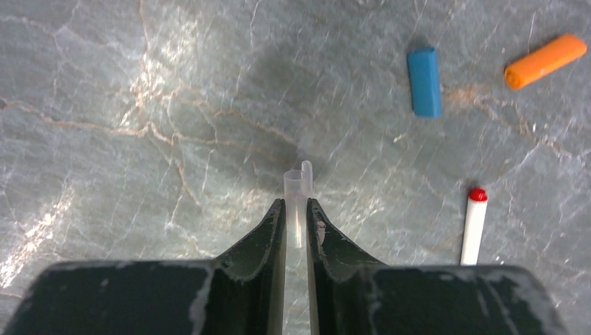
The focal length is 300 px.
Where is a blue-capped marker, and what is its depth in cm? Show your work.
Location: (424, 71)
Endpoints: (420, 49), (429, 117)
Apparent size = √((429 − 420)² + (117 − 49)²) = 69 px
True size ≈ 3.1 cm
Depth = focal length × true size / apparent size = 300 × 3.1 / 69 = 13.5 cm
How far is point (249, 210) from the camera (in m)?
0.16
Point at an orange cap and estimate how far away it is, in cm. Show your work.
Location: (565, 49)
Endpoints: (538, 49), (550, 72)
Apparent size = √((550 − 538)² + (72 − 49)²) = 26 px
True size ≈ 1.2 cm
Depth = focal length × true size / apparent size = 300 × 1.2 / 26 = 13.8 cm
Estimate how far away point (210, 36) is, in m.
0.12
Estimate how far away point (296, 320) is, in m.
0.21
